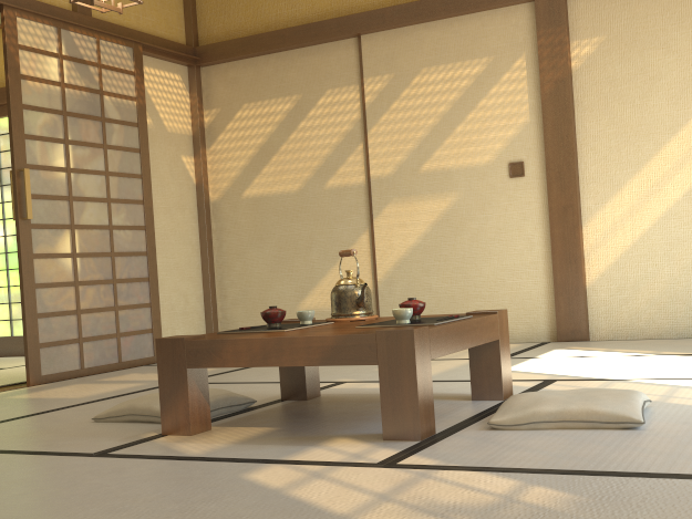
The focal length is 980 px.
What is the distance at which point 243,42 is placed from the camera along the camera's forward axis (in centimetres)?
740

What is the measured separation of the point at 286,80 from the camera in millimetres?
7354

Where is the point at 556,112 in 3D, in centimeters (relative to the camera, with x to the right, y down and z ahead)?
(134, -94, 638)

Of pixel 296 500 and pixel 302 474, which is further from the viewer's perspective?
pixel 302 474

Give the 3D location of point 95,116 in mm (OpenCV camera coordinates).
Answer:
(-1651, -942, 6424)

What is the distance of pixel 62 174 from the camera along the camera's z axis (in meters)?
6.11

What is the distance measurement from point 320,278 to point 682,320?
253 centimetres

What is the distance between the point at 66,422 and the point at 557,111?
12.5 feet

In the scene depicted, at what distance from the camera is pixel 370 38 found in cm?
702

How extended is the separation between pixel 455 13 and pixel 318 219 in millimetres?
1749

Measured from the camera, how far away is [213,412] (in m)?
3.90

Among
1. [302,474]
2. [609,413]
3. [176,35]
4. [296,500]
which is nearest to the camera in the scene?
[296,500]

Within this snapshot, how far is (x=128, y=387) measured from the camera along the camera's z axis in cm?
522

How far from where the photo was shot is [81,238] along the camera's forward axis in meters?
6.22

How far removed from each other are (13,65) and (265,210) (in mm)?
2296

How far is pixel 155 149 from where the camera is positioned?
7165 mm

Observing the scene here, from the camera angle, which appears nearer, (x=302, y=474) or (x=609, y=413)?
(x=302, y=474)

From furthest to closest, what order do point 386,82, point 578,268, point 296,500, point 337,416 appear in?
point 386,82
point 578,268
point 337,416
point 296,500

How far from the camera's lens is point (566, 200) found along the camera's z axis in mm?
6359

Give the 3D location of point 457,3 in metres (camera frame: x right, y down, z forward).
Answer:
(0.75, -1.71, 6.66)

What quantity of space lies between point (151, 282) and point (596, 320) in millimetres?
3010

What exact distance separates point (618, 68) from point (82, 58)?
3426 mm

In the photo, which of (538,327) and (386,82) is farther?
(386,82)
